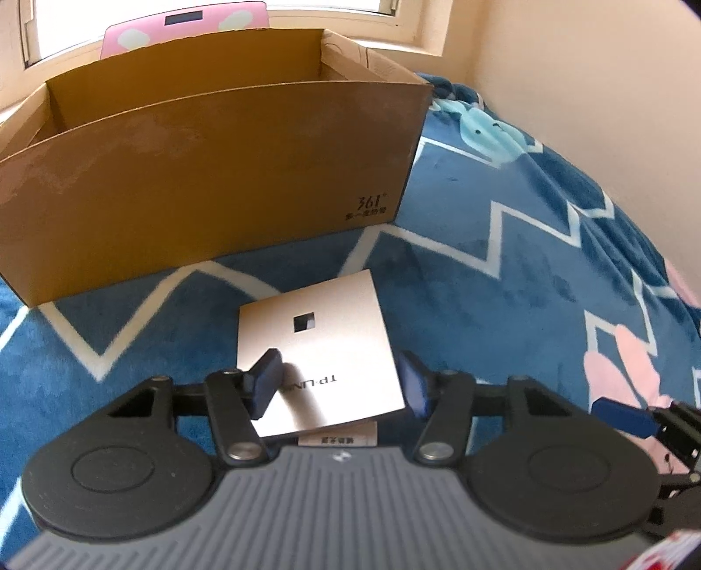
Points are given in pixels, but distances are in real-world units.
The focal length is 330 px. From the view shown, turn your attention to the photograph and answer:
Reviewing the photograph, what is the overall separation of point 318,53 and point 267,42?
0.063 meters

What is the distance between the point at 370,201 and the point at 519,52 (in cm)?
47.3

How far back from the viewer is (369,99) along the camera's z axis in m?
0.177

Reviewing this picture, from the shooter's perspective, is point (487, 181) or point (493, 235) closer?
point (493, 235)

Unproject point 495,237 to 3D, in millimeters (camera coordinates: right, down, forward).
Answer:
(149, -39, 288)

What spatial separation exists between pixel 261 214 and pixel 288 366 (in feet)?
0.361

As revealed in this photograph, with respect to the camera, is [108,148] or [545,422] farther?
[108,148]

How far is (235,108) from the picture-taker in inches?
5.91

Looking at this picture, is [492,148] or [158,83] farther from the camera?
[492,148]

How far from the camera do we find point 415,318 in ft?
0.714

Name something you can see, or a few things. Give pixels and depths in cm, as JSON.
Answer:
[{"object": "blue zigzag blanket", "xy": [504, 280], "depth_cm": 25.2}, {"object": "open brown cardboard box", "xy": [210, 183], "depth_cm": 18.2}, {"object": "flat champagne-coloured TP-LINK box", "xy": [320, 350], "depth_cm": 16.0}]

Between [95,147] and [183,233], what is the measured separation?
0.088m

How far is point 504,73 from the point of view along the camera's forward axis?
45.8 cm

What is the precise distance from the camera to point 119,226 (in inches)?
6.80

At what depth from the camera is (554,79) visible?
0.373 metres

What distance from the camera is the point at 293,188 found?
0.212 m

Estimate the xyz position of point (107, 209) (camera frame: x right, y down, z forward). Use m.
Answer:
(-0.143, -0.042, 0.159)

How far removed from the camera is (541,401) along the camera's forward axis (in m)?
0.078
